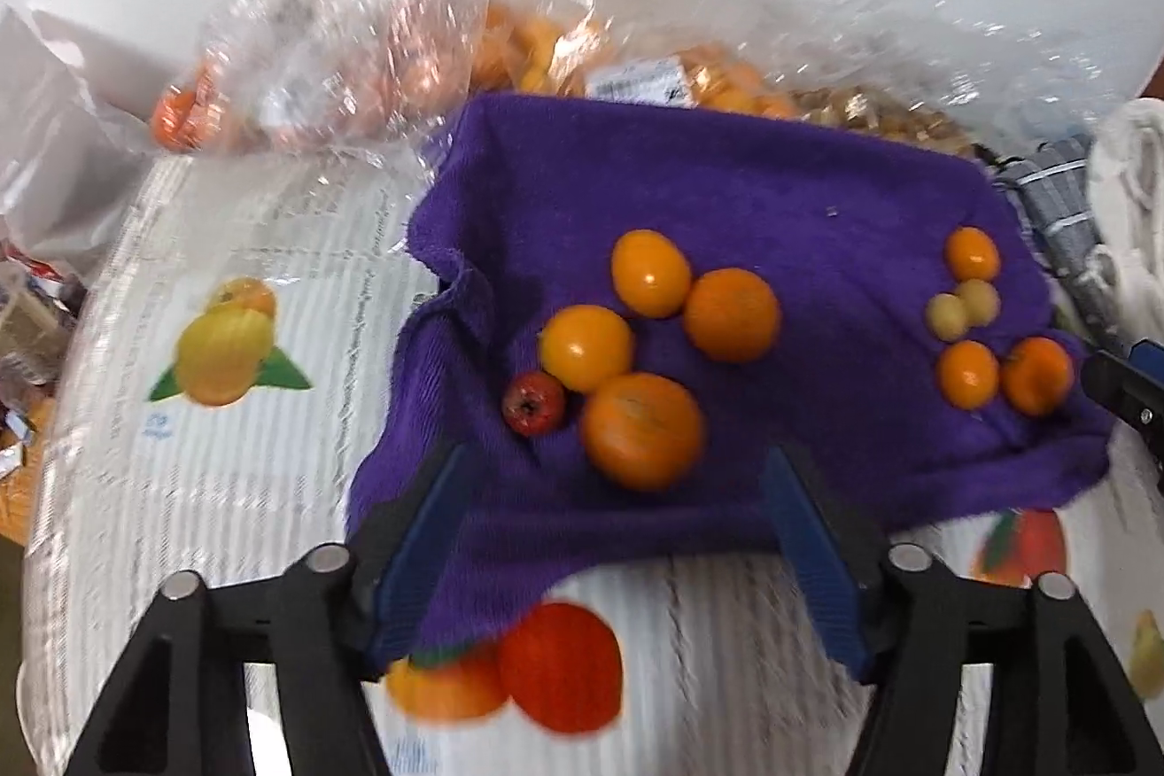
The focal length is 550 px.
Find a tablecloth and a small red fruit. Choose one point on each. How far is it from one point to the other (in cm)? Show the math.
Tablecloth: at (212, 351), depth ~ 19.5 cm
Small red fruit: at (533, 401), depth ~ 19.0 cm
Gap across the image ~ 15.4 cm
Depth gap = 19.5 - 19.0 = 0.5 cm
Straight-line distance = sqrt(gap across the image**2 + depth gap**2) = sqrt(15.4**2 + 0.5**2) = 15.4 cm
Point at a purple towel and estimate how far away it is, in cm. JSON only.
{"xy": [716, 190], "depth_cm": 28.7}
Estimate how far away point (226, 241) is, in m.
0.226
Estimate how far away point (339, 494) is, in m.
0.177
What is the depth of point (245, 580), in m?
0.150
